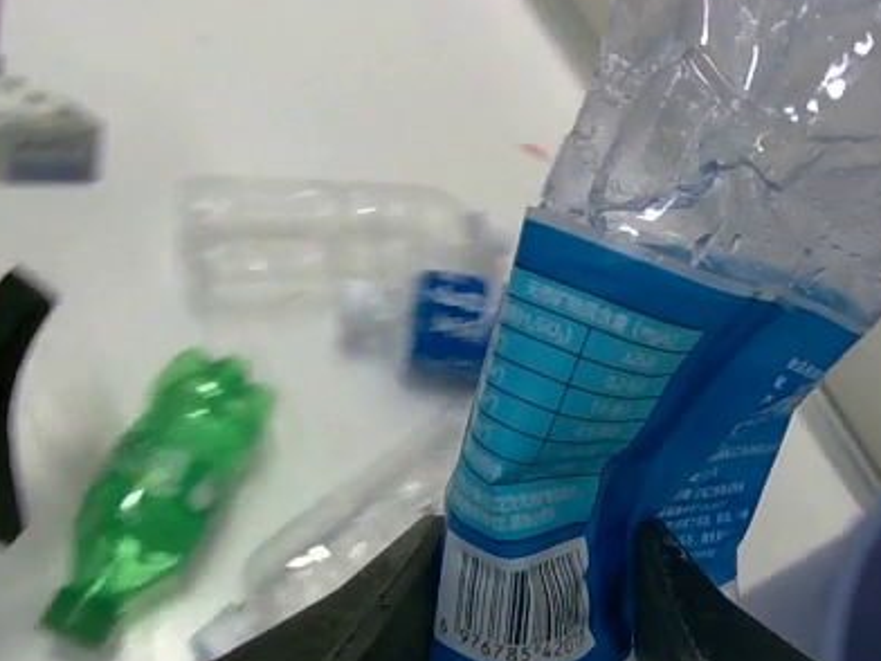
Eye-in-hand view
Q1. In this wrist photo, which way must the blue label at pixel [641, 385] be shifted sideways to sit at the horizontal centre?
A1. left

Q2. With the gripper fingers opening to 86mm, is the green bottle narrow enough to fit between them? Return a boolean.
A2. True

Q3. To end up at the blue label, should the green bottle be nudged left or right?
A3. right

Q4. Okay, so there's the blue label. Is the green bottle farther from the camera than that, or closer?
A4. farther

